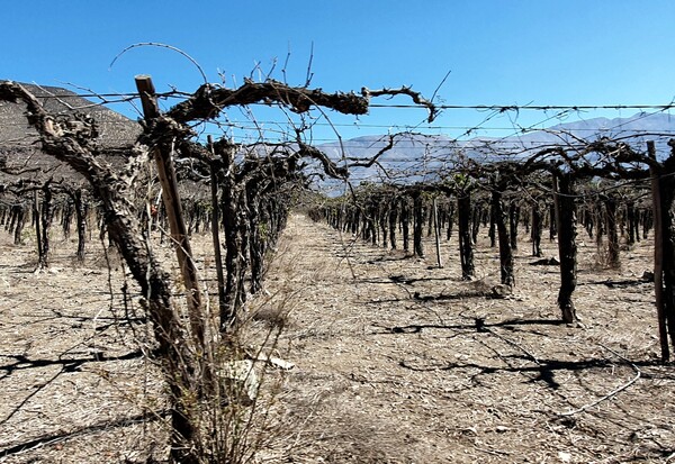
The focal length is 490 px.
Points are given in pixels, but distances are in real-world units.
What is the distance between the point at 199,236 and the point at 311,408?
86.5ft

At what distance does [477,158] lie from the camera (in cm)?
739

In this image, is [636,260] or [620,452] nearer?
[620,452]

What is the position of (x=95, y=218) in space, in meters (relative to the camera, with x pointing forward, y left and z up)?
(32.12, 15.83, 0.88)

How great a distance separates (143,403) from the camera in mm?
2896

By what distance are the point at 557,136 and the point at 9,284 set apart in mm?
12436

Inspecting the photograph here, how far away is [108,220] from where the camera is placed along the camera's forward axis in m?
2.76

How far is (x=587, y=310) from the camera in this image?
890 cm

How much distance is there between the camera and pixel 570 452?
391cm

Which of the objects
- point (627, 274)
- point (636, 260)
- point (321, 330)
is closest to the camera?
point (321, 330)

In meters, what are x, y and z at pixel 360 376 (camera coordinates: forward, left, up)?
(5.66, -0.27, -1.67)

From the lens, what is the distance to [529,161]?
285 inches

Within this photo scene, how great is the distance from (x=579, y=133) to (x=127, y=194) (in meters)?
5.33

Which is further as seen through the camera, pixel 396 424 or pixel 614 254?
pixel 614 254

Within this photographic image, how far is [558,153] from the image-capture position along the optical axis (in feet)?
21.4

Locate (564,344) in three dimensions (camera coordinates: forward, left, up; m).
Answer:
(6.89, -3.17, -1.57)

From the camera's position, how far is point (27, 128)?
3211 millimetres

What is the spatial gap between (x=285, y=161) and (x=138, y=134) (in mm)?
3012

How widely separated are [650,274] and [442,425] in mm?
9983

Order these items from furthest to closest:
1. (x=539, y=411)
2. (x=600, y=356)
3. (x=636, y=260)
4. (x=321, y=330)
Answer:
(x=636, y=260) → (x=321, y=330) → (x=600, y=356) → (x=539, y=411)

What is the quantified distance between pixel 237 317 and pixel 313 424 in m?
1.99

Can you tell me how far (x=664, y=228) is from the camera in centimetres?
570

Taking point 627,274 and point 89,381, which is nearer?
point 89,381
